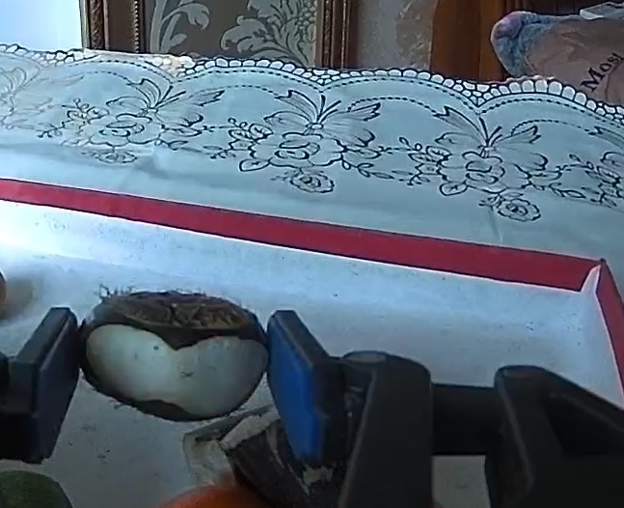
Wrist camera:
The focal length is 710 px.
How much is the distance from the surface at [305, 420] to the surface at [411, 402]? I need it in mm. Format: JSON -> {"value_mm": 23}
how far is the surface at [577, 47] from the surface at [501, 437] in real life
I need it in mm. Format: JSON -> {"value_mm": 1059}
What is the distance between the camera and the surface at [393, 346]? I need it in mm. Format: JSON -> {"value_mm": 287}
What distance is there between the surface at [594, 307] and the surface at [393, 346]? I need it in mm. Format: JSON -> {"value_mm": 86}
